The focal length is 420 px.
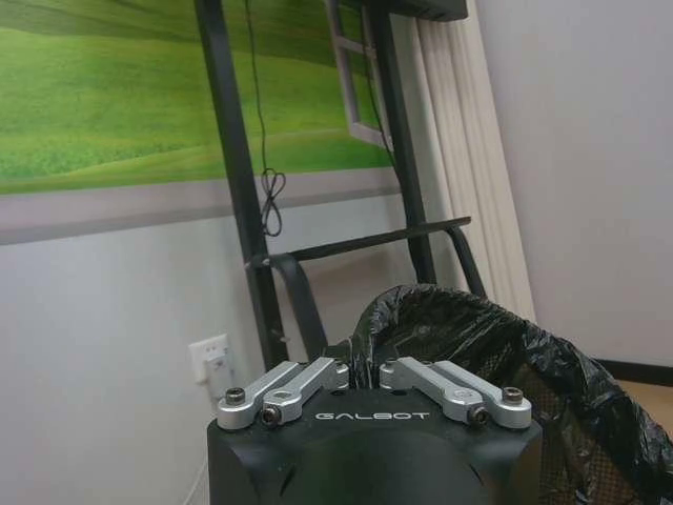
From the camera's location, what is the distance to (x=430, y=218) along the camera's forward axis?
124.4 centimetres

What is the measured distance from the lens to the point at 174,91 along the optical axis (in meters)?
0.884

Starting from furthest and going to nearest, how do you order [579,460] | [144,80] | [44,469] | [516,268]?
[516,268]
[144,80]
[44,469]
[579,460]

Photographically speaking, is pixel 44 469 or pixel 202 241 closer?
pixel 44 469

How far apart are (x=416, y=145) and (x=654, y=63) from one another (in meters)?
0.648

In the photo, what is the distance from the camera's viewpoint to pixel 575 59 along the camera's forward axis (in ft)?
4.005

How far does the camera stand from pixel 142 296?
0.819 m

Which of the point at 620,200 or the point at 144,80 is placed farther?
the point at 620,200

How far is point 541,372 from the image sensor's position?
291 millimetres

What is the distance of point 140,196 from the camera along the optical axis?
830 mm

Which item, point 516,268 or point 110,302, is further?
point 516,268

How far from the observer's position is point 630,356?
126.4cm

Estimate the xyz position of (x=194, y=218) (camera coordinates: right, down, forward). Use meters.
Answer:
(-0.310, -0.087, 0.892)

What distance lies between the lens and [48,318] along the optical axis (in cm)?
72.4

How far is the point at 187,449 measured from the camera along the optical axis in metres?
0.849

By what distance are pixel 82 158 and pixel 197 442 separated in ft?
1.995

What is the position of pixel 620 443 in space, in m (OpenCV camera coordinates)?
(0.184, 0.120, 0.267)

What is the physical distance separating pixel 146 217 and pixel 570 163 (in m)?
1.220

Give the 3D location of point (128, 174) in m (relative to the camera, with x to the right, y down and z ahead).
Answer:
(-0.415, -0.168, 0.819)

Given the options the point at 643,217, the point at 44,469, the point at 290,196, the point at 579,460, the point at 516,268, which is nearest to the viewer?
the point at 579,460

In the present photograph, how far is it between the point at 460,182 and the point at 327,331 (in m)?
0.592

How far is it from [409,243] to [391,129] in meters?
0.321

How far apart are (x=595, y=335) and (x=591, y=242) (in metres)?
0.303
